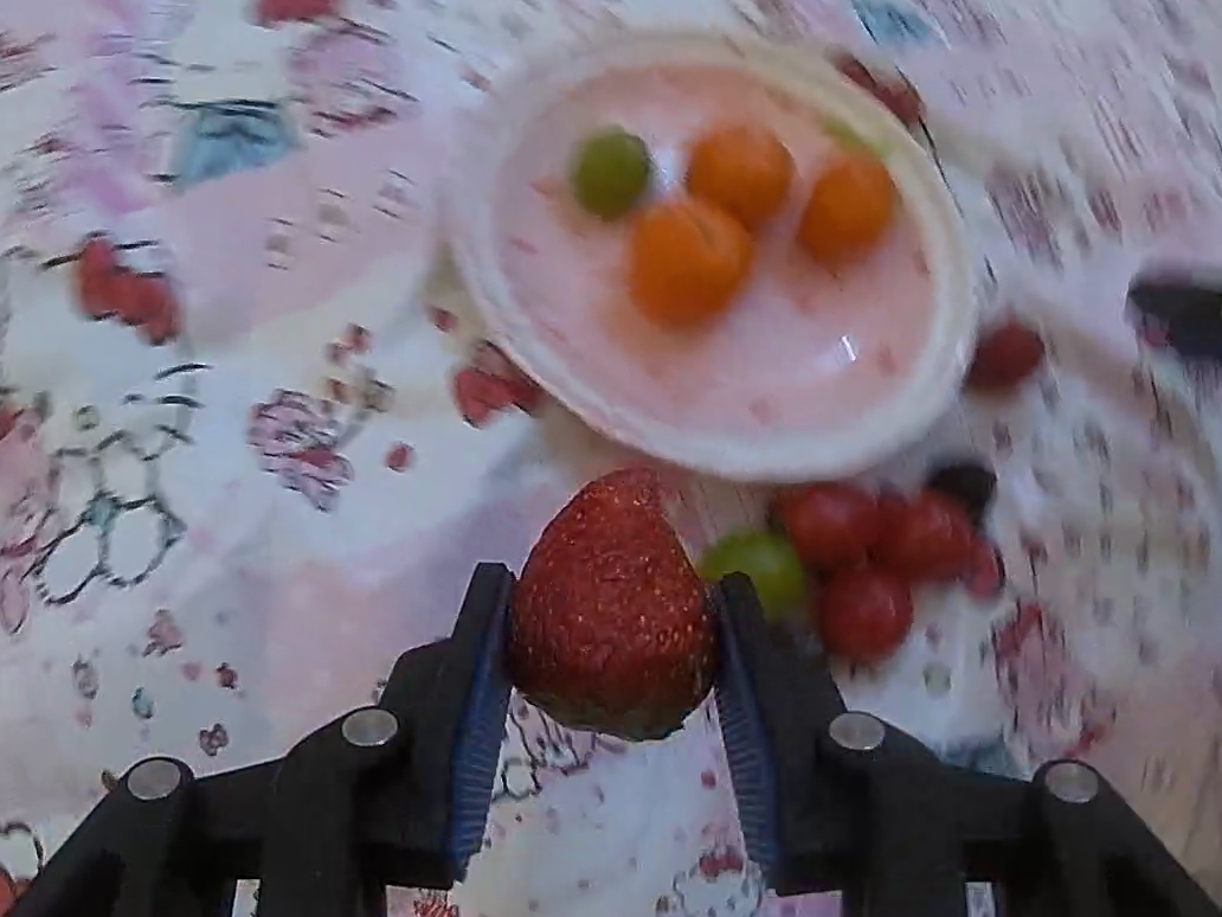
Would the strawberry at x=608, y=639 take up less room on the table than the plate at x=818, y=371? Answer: yes
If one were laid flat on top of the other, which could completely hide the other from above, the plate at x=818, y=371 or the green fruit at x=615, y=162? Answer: the plate
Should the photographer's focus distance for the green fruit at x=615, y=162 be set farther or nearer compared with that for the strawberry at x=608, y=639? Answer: farther
